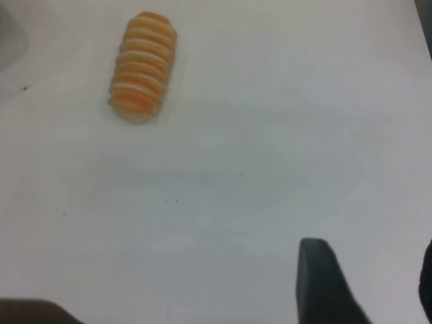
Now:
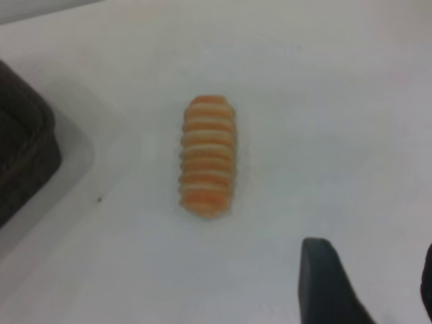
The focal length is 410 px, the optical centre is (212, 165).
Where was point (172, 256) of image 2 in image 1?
[91, 151]
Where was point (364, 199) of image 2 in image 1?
[276, 131]
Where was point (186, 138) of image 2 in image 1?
[125, 45]
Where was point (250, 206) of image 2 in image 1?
[175, 120]
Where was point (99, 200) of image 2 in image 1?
[24, 89]
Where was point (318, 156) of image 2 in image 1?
[244, 90]
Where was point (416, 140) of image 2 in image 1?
[327, 92]
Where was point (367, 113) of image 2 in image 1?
[292, 63]
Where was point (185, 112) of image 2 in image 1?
[129, 22]
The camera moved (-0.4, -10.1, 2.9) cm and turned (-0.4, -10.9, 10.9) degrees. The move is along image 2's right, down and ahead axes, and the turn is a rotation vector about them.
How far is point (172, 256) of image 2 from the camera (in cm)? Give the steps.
Match in image 1: (91, 151)
Lens distortion: small
Without the rotation = (91, 151) rotated by (0.4, 10.9, -10.9) degrees = (171, 164)
Parallax in y = 164 - 256 = -92 px
Pixels from centre = 164 - 165 = -1 px
Depth = (focal length × move down - pixels from centre × move ahead) / parallax = (410 × (-10.1) - (-1) × 2.9) / (-92) = (-4141 - (-2.9)) / (-92) = -4138.1 / (-92) = 45.0 cm
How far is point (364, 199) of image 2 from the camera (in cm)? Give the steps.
Match in image 1: (276, 131)
Lens distortion: small
Without the rotation = (276, 131) rotated by (0.4, 10.9, -10.9) degrees = (351, 107)
Parallax in y = 107 - 199 = -92 px
Pixels from centre = 107 - 165 = -58 px
Depth = (focal length × move down - pixels from centre × move ahead) / parallax = (410 × (-10.1) - (-58) × 2.9) / (-92) = (-4141 - (-168.2)) / (-92) = -3972.8 / (-92) = 43.2 cm
